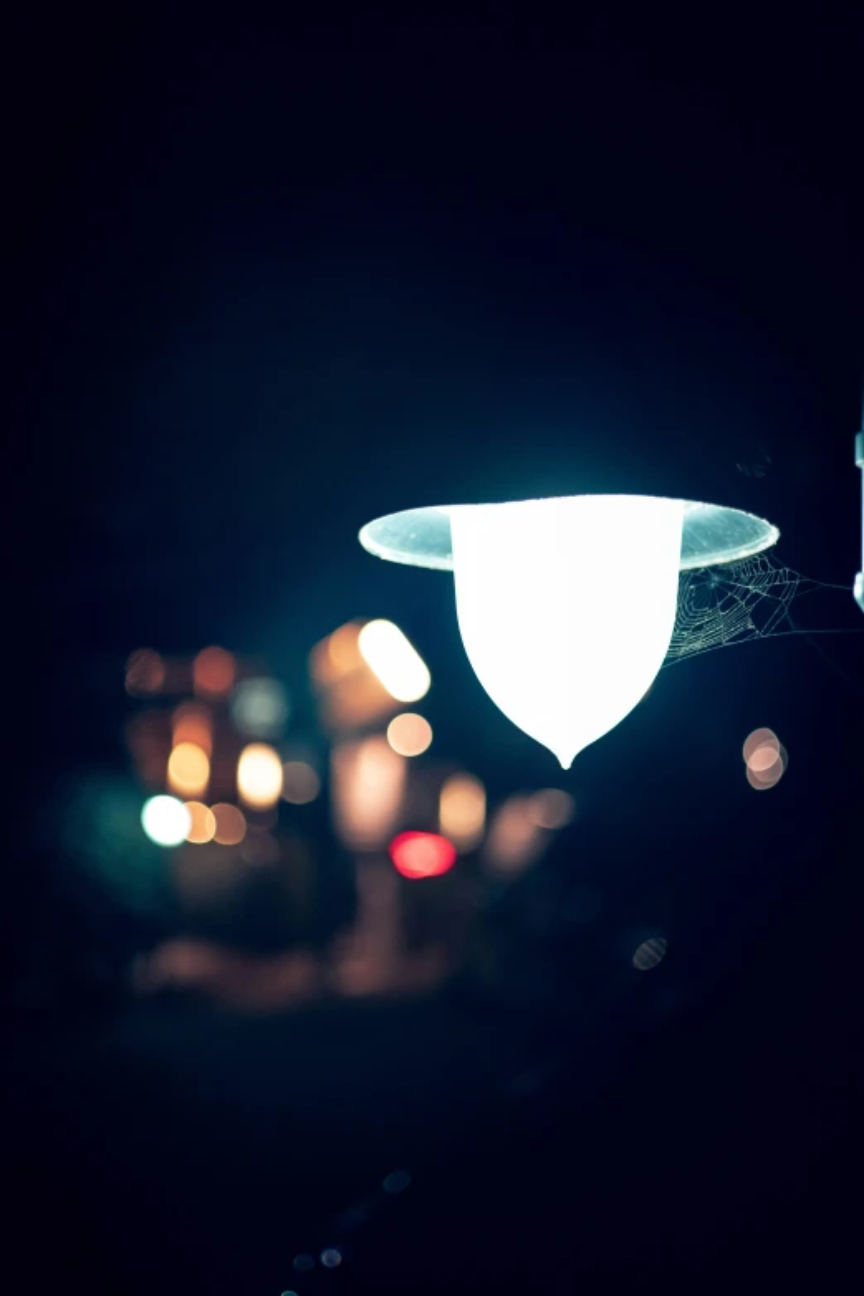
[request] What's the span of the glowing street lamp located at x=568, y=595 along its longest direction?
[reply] I'd say 325 millimetres.
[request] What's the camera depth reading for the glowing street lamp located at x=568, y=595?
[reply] The depth is 950 millimetres.
